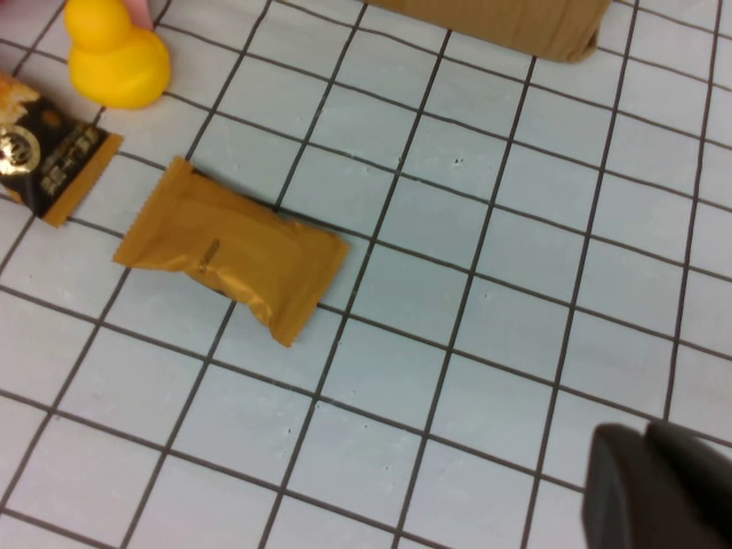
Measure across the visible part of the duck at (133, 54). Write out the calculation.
True span ≈ 4.4 cm
Opposite edges: (70, 54), (168, 54)
Apparent span = 168 − 70 = 98 px
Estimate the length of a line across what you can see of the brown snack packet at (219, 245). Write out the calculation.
True span ≈ 8.8 cm
Opposite edges: (144, 207), (321, 296)
Apparent span = √((321 − 144)² + (296 − 207)²) = 198 px
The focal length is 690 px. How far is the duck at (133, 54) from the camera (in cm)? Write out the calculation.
Distance from the camera = focal length × true span / apparent span = 690 × 4.4 / 98 = 31.0 cm
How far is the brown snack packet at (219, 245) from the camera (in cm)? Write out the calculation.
Distance from the camera = focal length × true span / apparent span = 690 × 8.8 / 198 = 30.7 cm
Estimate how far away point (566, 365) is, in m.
0.309
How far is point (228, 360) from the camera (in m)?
0.294
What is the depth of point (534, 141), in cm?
35.8
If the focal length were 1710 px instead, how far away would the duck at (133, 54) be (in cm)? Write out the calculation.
Distance from the camera = focal length × true span / apparent span = 1710 × 4.4 / 98 = 76.8 cm
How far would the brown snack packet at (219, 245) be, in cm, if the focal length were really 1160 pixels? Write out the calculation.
Distance from the camera = focal length × true span / apparent span = 1160 × 8.8 / 198 = 51.6 cm
